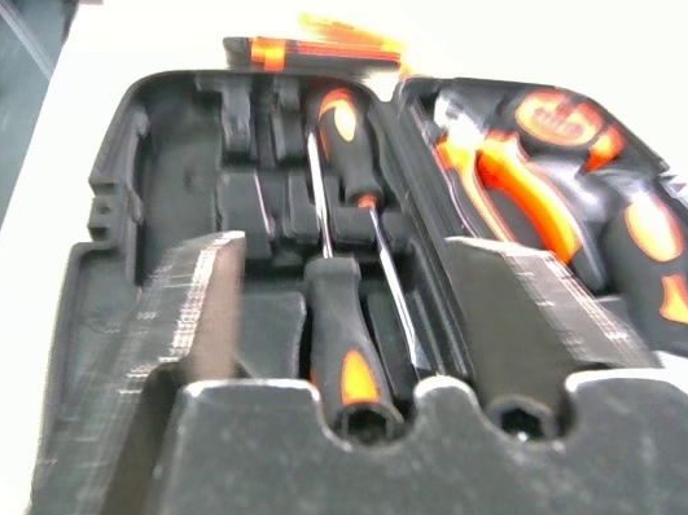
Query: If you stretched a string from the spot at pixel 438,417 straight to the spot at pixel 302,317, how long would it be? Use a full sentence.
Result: The distance from the spot at pixel 438,417 to the spot at pixel 302,317 is 5.1 in.
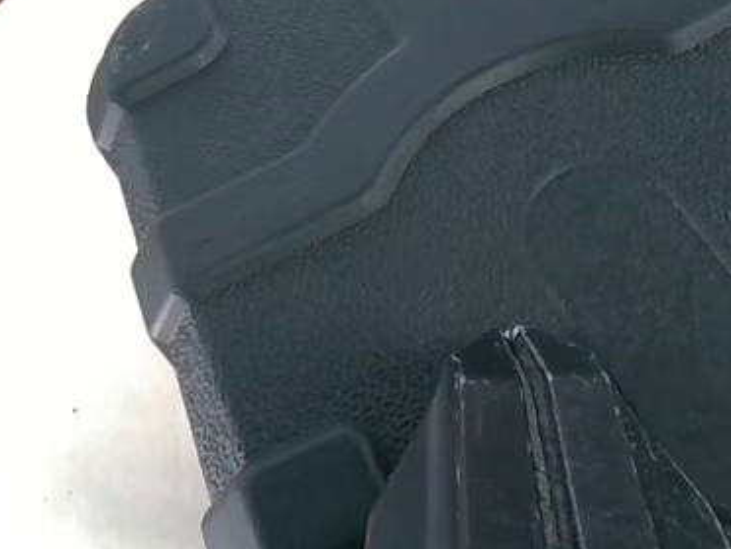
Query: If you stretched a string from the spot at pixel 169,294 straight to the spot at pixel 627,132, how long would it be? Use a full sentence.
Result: The distance from the spot at pixel 169,294 to the spot at pixel 627,132 is 2.9 in.
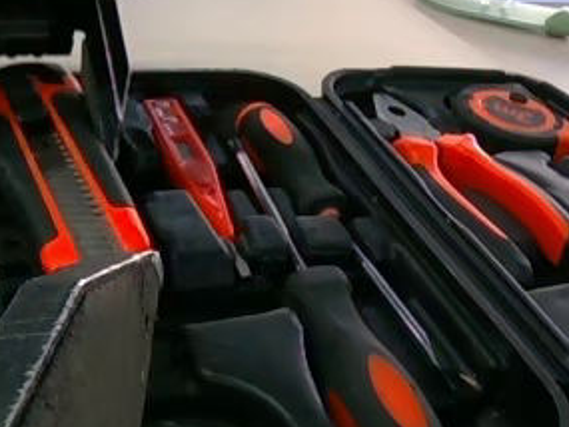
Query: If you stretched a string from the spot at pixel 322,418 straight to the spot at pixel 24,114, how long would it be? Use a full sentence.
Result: The distance from the spot at pixel 322,418 to the spot at pixel 24,114 is 5.8 in.
